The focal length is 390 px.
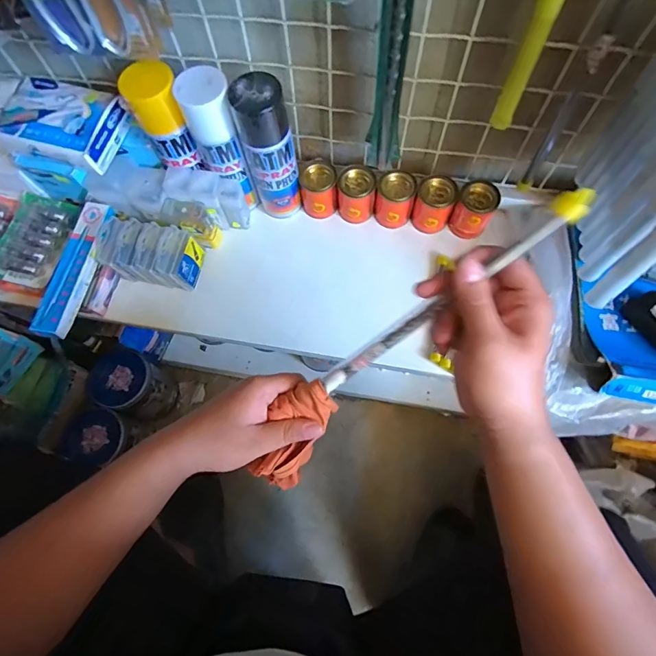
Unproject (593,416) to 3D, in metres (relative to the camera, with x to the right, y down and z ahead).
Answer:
(0.334, 0.112, 0.496)

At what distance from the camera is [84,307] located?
559 mm

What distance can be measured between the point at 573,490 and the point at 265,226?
0.521 m

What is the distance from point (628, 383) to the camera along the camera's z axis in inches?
17.47

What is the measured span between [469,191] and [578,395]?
0.306 m

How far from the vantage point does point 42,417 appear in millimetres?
664

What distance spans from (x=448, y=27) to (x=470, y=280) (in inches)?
13.35

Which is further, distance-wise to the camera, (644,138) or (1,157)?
(1,157)

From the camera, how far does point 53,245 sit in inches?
22.37

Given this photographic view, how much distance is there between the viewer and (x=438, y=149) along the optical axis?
0.561m

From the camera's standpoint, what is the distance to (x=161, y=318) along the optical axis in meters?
0.602

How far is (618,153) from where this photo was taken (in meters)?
0.418

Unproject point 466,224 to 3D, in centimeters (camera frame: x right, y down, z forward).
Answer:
(20.2, -15.1, 57.4)

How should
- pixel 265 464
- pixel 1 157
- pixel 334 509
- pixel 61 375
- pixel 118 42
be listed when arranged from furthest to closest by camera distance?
pixel 334 509 > pixel 61 375 > pixel 1 157 > pixel 118 42 > pixel 265 464

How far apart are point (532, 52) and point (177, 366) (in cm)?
79.1

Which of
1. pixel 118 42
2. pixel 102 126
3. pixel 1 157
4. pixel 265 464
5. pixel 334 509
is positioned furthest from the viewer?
pixel 334 509

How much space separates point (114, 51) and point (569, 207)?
18.92 inches

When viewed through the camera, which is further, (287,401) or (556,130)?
(556,130)

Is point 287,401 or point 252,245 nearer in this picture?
point 287,401

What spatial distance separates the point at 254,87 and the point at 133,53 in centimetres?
13.6

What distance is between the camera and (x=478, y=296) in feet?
0.920

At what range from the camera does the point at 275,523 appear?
774 millimetres

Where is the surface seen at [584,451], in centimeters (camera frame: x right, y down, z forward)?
(45.7, 22.0, 70.1)
